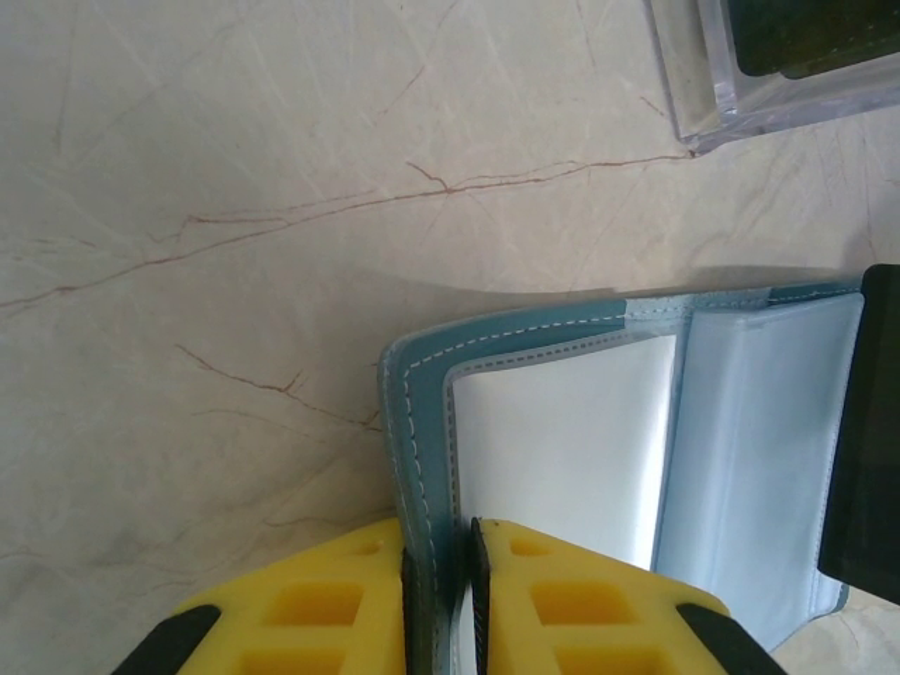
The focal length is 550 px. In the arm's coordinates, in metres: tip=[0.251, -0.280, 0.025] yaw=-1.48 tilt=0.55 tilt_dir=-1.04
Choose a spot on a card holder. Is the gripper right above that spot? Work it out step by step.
Card holder: pixel (764, 387)
Going straight down, the gripper lands at: (446, 548)
Gap right in the picture ≈ 0.085 m
Gap up in the picture ≈ 0.014 m
Picture right, in the arm's axes = (cos(yaw), sin(yaw)) = (cos(-1.48), sin(-1.48)) = (0.091, -0.996)
Picture up, in the arm's axes = (-sin(yaw), cos(yaw)) = (0.996, 0.091)
Move = gap right × picture right + gap up × picture up = 0.085 × (0.091, -0.996) + 0.014 × (0.996, 0.091) = (0.022, -0.083) m
Target = tip + move = (0.251, -0.280) + (0.022, -0.083) = (0.273, -0.363) m
Length of the move = √(0.022² + (-0.083)²) = 0.086 m
Lined up (within 0.02 m)? 0.086 ≥ 0.02, so no
